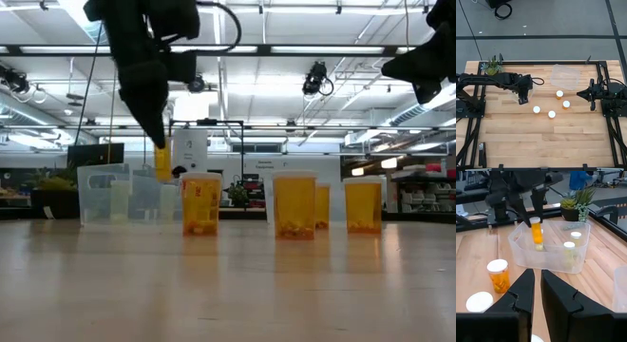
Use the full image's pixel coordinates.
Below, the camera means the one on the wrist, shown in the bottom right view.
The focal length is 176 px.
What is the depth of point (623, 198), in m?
3.462
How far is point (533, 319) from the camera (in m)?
0.324
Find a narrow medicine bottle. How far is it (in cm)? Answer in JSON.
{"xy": [537, 232], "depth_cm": 42.1}
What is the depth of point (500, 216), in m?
0.732
